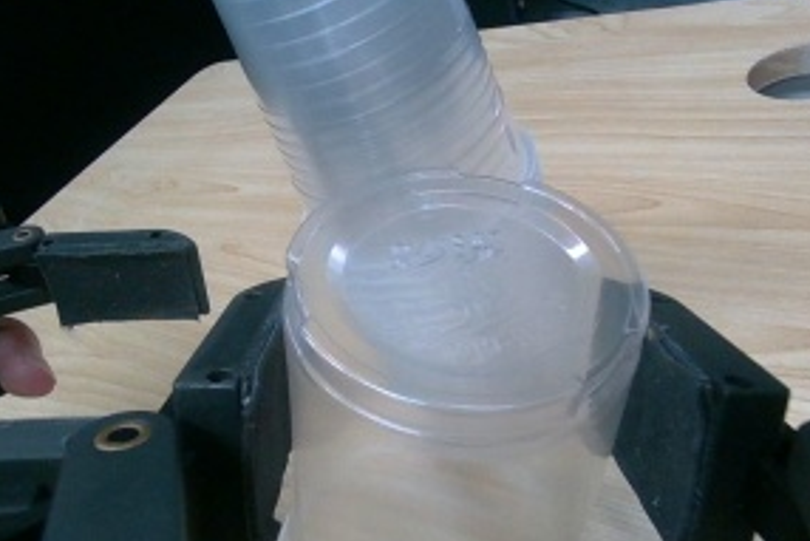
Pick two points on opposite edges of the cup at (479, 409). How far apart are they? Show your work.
Real size ≈ 4.5 cm
Edges: (292, 403), (618, 414)
Size in pixels = √((618 − 292)² + (414 − 403)²) = 326 px
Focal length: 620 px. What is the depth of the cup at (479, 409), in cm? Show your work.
Depth = focal length × real size / size in pixels = 620 × 4.5 / 326 = 8.6 cm
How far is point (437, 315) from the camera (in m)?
0.084
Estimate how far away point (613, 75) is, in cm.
35.6
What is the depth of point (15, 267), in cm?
16.1
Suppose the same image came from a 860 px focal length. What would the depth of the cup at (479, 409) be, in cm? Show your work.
Depth = focal length × real size / size in pixels = 860 × 4.5 / 326 = 11.9 cm
